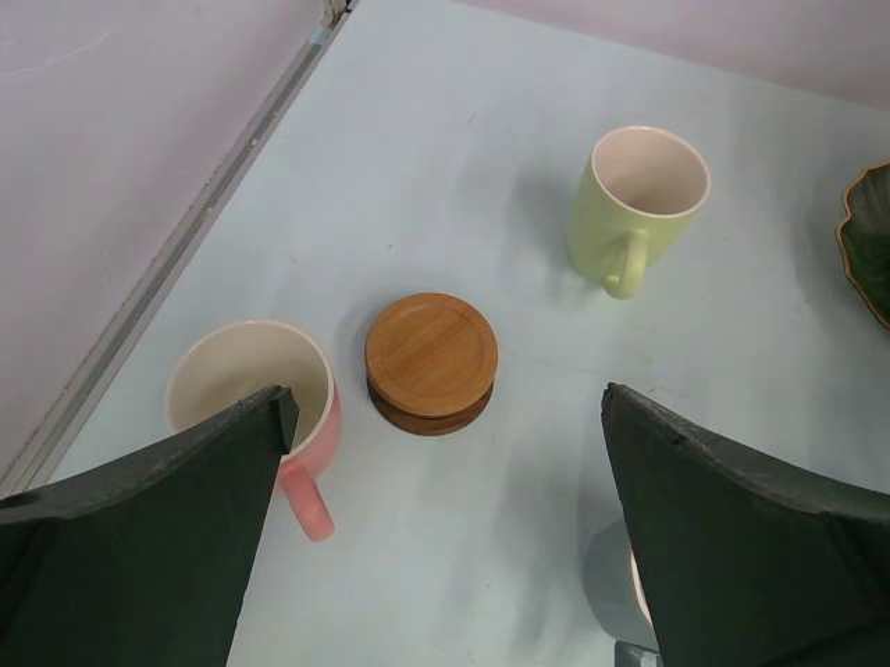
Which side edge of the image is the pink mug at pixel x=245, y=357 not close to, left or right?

right

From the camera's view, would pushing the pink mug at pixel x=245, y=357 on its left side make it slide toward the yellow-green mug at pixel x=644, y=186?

yes

